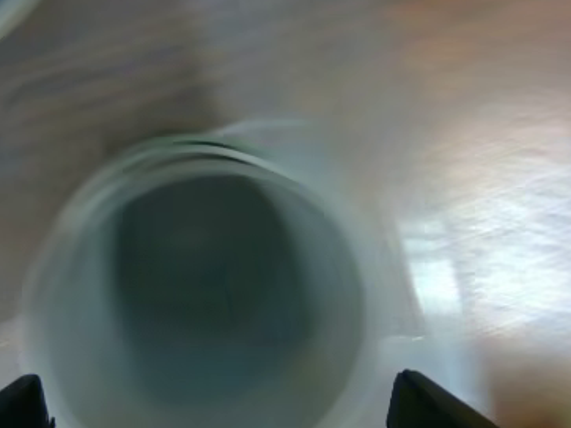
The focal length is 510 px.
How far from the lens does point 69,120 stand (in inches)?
8.61

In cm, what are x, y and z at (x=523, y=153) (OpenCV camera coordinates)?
(11.9, -3.0, 27.3)

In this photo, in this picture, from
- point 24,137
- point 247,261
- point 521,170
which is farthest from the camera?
point 521,170

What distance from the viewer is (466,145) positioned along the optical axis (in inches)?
10.41

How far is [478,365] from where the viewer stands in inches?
11.80

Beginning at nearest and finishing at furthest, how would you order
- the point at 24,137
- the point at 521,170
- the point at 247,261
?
the point at 24,137 < the point at 247,261 < the point at 521,170

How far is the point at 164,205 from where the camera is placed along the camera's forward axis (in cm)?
23.4

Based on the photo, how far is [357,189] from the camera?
25.8 centimetres

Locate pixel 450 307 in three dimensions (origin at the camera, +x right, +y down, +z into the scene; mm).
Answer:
(88, 51, 286)

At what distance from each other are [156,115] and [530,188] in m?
0.193

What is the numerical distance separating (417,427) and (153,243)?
0.173 meters

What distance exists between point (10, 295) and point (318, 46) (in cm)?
18.6

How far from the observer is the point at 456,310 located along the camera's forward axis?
0.942 feet

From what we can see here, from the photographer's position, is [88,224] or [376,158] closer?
[88,224]

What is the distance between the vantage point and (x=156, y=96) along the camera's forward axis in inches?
8.85

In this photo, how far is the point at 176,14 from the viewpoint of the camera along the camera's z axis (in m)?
0.219

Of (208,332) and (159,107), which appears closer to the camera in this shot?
(159,107)

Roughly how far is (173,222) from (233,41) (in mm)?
86

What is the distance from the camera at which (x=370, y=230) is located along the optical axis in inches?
10.41

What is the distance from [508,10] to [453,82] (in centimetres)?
4.1

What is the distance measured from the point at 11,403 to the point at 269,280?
0.583 ft

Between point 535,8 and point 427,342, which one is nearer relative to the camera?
point 535,8

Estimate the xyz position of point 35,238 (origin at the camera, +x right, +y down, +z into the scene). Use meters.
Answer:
(-0.117, 0.011, 0.227)
